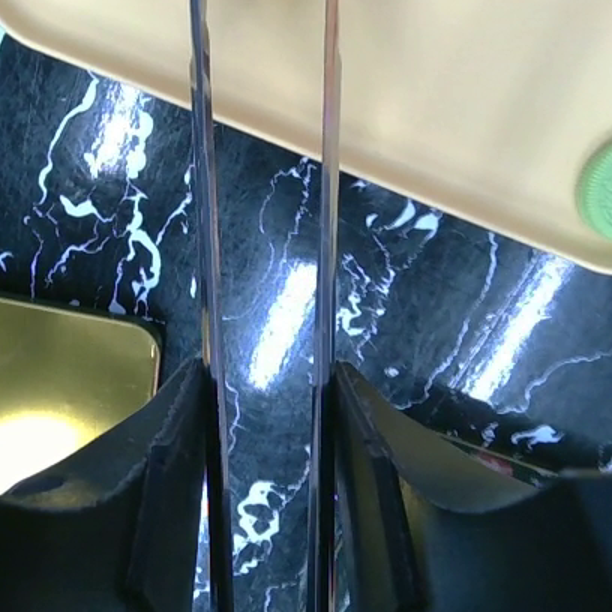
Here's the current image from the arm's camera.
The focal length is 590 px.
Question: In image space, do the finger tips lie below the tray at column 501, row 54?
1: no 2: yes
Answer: 2

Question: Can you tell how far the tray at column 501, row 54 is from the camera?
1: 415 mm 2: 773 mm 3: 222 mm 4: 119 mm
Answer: 3

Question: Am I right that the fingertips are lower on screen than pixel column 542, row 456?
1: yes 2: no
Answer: 2

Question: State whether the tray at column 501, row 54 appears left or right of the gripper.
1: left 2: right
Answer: 2

